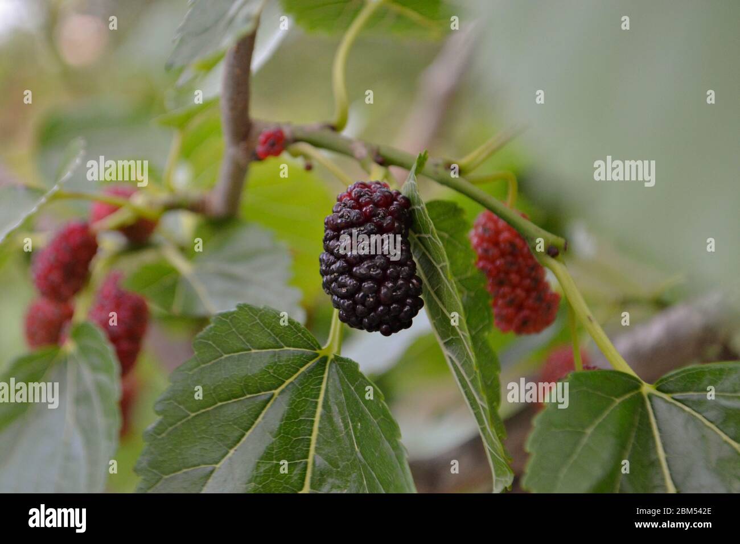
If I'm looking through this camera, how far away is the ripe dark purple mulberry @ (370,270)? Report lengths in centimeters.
13.3 cm.
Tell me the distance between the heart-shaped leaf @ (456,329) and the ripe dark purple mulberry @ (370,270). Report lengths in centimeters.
1.5 cm.
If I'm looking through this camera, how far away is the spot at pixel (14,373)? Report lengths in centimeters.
19.4 cm.
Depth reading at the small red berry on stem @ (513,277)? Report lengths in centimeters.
15.7 cm.
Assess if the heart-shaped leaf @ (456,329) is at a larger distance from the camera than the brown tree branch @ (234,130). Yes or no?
No.
